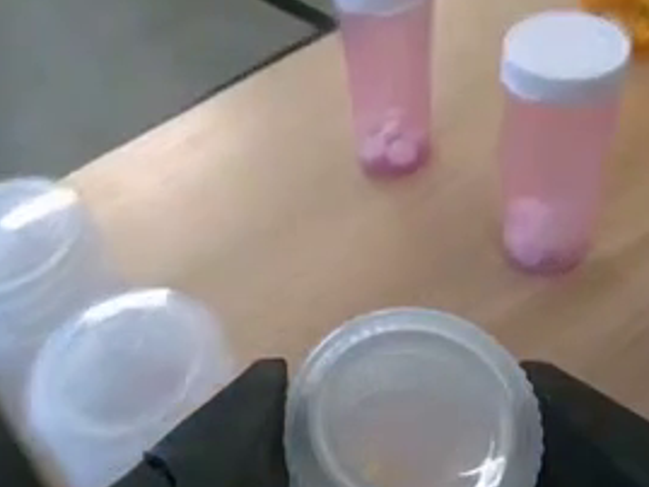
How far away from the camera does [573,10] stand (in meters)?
0.29

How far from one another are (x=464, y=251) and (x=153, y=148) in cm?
11.2

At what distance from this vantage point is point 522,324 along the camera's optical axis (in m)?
0.19

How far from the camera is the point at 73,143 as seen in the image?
189.9 centimetres

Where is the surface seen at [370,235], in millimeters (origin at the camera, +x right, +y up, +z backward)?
(13, 2, -223)

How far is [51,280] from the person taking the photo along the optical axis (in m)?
0.15

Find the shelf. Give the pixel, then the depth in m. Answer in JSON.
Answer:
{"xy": [290, 186], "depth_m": 0.241}

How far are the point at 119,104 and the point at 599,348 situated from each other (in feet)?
6.34

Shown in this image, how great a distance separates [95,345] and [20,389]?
3.9cm

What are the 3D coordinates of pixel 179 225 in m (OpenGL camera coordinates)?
(-0.043, 0.005, -0.236)

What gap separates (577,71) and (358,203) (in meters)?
0.09

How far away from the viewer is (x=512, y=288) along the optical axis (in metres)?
0.20

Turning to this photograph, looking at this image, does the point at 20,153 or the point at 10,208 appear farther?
the point at 20,153

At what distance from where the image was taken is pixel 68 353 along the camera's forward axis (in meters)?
0.13

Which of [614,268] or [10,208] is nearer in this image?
[10,208]

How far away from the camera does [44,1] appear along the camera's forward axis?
7.973ft

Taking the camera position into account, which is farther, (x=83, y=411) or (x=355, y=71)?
(x=355, y=71)

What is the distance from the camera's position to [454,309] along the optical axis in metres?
0.20
